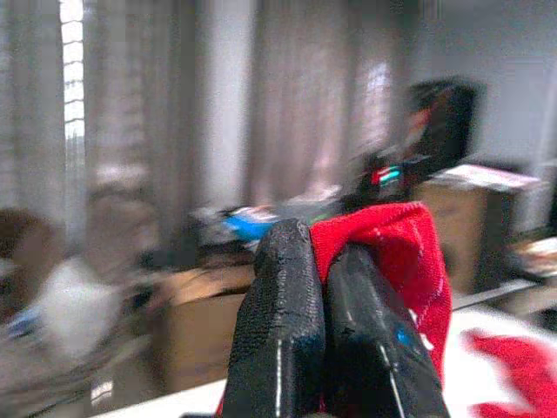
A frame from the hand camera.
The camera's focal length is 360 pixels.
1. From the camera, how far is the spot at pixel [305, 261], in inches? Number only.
2.8
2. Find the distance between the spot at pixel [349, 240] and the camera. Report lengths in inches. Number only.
3.2
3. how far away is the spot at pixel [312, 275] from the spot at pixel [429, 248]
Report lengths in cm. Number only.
3.0
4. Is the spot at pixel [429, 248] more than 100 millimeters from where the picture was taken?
No.
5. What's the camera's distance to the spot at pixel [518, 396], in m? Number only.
0.642
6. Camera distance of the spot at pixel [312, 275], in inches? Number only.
2.7
